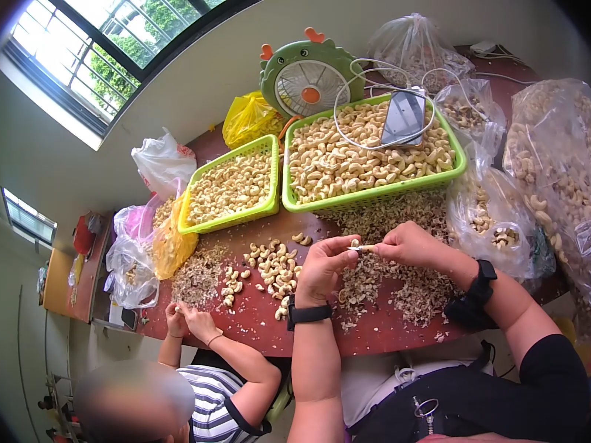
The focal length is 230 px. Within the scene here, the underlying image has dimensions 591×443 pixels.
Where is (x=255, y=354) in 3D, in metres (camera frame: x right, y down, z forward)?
(-0.081, 0.264, 0.393)

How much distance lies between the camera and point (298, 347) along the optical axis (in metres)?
0.330

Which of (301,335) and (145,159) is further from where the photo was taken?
(145,159)

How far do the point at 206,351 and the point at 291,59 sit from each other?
796 millimetres

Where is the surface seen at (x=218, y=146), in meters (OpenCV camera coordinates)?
(-0.336, -0.332, 0.914)

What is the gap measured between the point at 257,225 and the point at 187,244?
24.0 cm

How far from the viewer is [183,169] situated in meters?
0.817

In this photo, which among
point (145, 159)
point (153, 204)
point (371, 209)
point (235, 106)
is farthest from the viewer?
point (153, 204)

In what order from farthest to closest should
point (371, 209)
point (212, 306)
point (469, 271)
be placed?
point (212, 306) → point (371, 209) → point (469, 271)

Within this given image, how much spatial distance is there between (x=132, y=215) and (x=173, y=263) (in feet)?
1.467

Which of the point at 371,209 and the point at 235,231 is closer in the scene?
the point at 371,209

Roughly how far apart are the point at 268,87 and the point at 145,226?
0.729 m

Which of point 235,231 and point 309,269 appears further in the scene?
point 235,231

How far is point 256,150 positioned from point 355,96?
0.302 meters

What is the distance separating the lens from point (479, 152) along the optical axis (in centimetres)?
21.9

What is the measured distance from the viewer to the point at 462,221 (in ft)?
0.877

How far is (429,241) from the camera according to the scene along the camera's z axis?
27.8 cm

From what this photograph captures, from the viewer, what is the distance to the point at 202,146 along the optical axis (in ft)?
3.134

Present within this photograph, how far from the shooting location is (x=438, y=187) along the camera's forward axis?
36.1cm

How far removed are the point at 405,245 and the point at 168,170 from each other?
0.861 m

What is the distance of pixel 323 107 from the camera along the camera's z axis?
51.7 cm

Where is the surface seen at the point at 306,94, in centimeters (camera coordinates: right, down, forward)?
(2.6, -30.2, 48.2)

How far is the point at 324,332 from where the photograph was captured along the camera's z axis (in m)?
0.328
